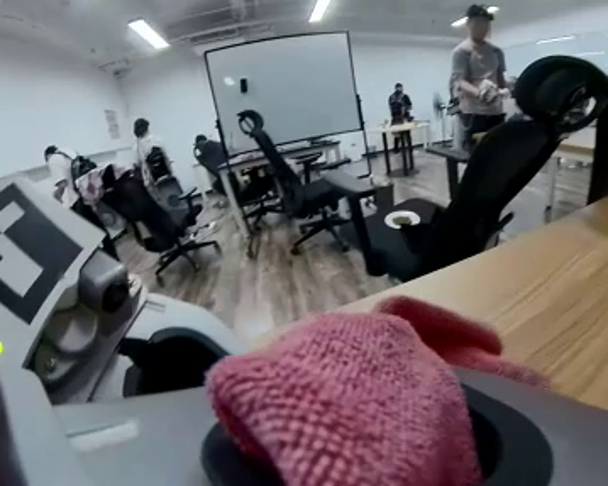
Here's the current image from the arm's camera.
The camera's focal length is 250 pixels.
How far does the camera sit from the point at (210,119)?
It's about 5.03 m away.
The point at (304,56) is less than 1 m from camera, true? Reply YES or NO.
NO.
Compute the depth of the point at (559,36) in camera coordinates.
Maybe 2.25 m.
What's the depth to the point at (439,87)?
Somewhere near 4.72 m.
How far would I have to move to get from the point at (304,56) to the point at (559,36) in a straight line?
Around 4.83 m.
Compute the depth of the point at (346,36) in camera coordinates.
About 1.84 m from the camera.
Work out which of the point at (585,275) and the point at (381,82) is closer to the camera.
The closer one is the point at (585,275).
